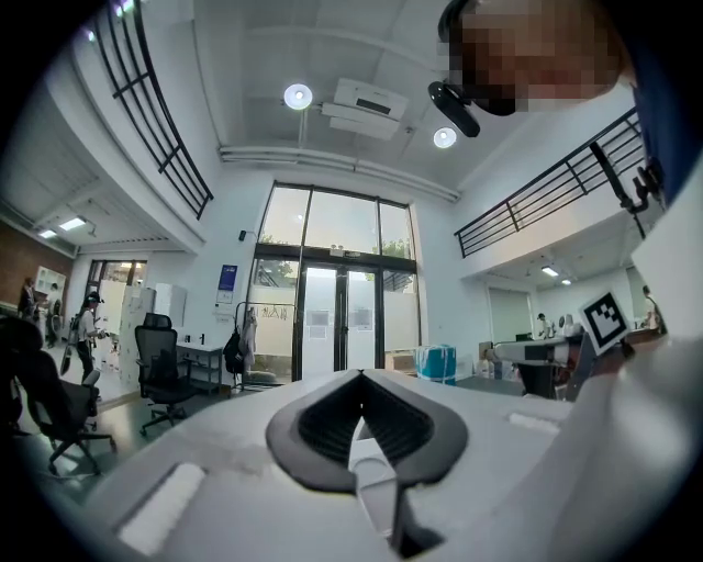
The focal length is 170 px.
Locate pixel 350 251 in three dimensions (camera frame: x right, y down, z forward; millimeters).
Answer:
(-115, -678, 3255)

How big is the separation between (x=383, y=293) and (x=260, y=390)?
9.354ft

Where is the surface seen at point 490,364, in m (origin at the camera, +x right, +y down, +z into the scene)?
(2.926, 1.738, 2.838)

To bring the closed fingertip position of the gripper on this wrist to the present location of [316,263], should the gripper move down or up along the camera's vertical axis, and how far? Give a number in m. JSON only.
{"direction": "up", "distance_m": 0.471}

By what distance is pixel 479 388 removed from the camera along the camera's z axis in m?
2.364

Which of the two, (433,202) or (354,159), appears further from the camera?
(433,202)

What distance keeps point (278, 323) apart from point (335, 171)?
10.999 ft

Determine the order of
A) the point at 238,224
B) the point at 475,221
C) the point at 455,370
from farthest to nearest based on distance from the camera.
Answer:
1. the point at 475,221
2. the point at 238,224
3. the point at 455,370

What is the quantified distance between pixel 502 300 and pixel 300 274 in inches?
209.91

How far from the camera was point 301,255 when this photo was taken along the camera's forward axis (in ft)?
9.800

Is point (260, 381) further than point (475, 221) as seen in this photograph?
No

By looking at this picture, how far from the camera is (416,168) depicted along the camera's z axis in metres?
3.695

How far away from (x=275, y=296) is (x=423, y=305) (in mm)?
2877

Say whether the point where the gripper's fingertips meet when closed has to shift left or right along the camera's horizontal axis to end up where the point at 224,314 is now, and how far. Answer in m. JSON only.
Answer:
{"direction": "left", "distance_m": 2.127}

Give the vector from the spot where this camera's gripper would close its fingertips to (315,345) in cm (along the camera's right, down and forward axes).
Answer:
(-73.0, 99.8, 267.3)

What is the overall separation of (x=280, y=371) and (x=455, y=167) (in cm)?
612.0

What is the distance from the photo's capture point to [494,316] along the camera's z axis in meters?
3.637

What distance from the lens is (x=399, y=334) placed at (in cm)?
319.4

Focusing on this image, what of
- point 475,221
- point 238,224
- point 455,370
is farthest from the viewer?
point 475,221

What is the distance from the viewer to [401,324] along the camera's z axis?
10.672 feet

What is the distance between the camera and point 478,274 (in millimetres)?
3313

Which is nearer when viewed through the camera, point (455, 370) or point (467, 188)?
point (455, 370)

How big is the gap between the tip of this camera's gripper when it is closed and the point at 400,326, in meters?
3.336

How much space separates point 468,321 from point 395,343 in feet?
6.065

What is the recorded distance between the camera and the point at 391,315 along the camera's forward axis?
10.629 ft

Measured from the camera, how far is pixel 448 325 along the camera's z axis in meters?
3.199

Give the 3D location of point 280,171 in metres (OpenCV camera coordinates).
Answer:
(-1.652, -2.486, 2.993)
